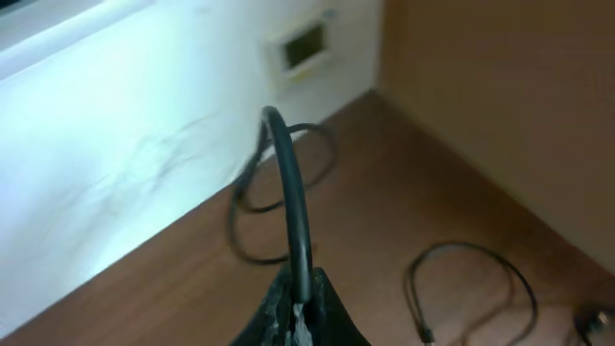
> Depth estimate for pixel (x=431, y=158), please. Answer in metres. Answer in JSON.
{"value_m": 0.616}
> How much larger is the depth of pixel (x=110, y=316) than that of pixel (x=291, y=230)? Answer in metres. Answer in JSON.
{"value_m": 0.445}
> Give me the depth of pixel (x=260, y=83). Answer in metres. Answer in JSON.
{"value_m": 0.505}
> Estimate the camera's range to pixel (x=409, y=308). Answer in metres. Answer in JSON.
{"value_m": 0.486}
> So how far away from us is pixel (x=568, y=197) in this picture? Answer in metres. Answer in JSON.
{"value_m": 0.472}
> Is the separation between pixel (x=392, y=160) and the camera under 0.25 metres? Answer in JSON.
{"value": false}
